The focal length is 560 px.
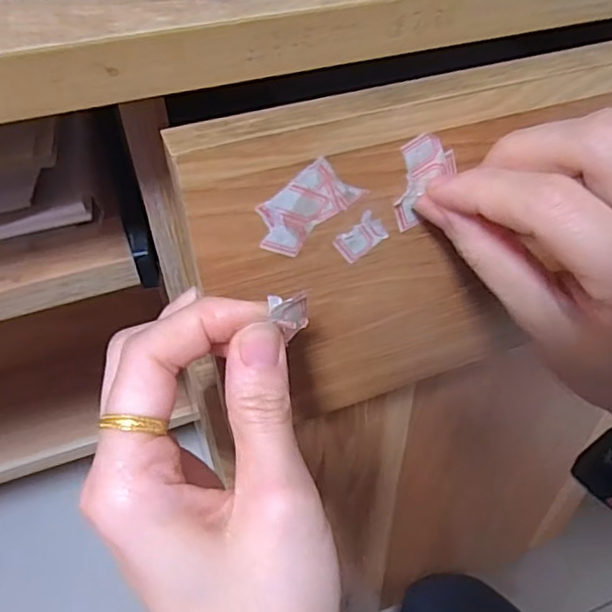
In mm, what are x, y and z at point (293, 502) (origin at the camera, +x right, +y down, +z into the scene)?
(-4, 55, 156)

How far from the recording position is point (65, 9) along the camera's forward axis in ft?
0.552

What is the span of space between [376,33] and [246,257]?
0.267 ft

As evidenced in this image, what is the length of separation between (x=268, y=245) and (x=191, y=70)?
0.058m

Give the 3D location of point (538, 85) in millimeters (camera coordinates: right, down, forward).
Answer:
(77, -73, 186)

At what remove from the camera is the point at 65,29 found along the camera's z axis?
0.155m

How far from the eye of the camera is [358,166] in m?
0.182

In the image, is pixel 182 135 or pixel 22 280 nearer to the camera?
pixel 182 135

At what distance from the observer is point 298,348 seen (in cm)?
22.8

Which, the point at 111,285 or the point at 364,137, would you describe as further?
the point at 111,285

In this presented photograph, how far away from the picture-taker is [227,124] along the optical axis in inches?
6.54

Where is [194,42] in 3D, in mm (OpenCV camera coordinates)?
(-32, -75, 159)

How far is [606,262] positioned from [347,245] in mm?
84

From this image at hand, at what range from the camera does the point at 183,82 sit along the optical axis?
0.164 m

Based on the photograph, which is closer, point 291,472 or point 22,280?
point 291,472

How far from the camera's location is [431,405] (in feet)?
1.264

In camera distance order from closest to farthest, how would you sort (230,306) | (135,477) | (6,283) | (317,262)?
(135,477) → (230,306) → (317,262) → (6,283)

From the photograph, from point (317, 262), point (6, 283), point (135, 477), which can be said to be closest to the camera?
point (135, 477)

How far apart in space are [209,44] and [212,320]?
8.0cm

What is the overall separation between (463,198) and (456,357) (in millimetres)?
126

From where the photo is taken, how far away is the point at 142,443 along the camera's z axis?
0.152m

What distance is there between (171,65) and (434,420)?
30.8 centimetres

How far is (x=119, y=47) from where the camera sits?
0.153 metres
